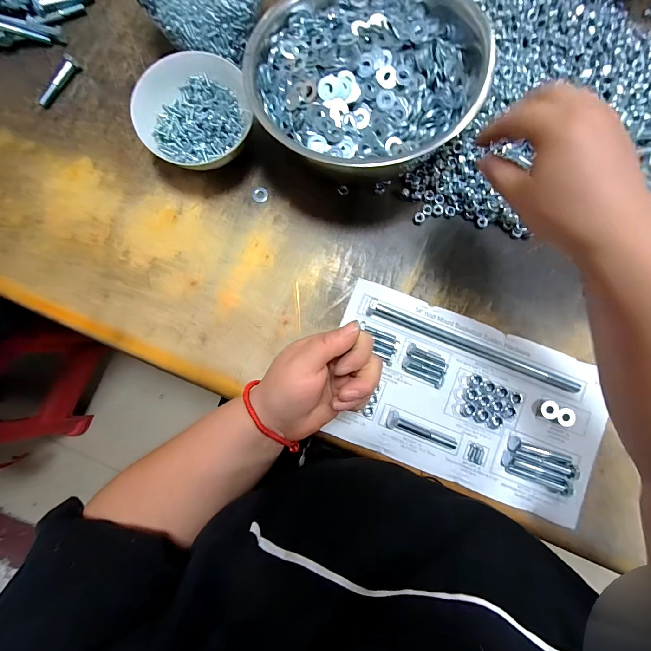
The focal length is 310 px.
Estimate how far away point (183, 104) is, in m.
0.347
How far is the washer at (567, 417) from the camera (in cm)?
36.2
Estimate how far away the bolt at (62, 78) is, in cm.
39.9
